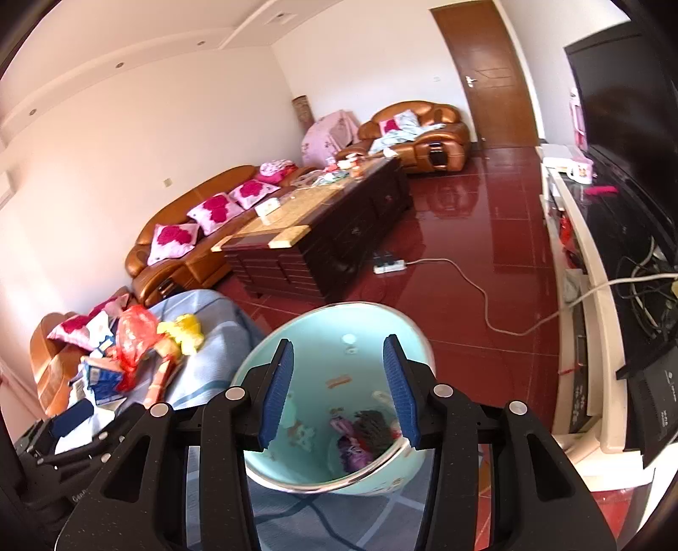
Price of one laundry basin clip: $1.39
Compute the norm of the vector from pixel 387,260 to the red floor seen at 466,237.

0.50 m

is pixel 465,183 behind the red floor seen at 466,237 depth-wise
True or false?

true

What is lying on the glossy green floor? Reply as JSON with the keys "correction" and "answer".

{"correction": "The floor is red, not green.", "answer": "A white cable with a power strip is lying on it."}

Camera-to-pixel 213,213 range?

2.32 m

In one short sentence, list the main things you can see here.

There are brown sofas, pink and white pillows, a dark wooden table, a door, a TV on a stand, a power strip, a light teal tub and a black gripper.

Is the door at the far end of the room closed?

Yes, the door is closed.

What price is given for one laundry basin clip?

$1.39

